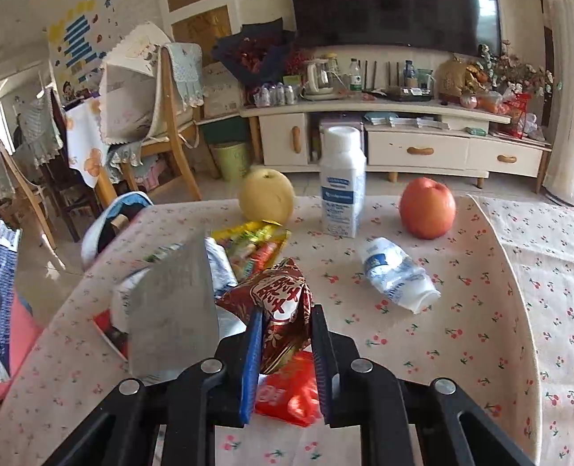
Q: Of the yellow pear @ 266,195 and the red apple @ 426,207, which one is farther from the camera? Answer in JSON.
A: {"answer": "yellow pear"}
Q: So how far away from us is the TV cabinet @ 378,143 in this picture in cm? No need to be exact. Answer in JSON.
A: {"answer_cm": 126}
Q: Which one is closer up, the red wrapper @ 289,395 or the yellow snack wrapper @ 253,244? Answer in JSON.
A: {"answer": "red wrapper"}
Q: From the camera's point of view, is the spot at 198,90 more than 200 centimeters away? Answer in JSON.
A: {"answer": false}
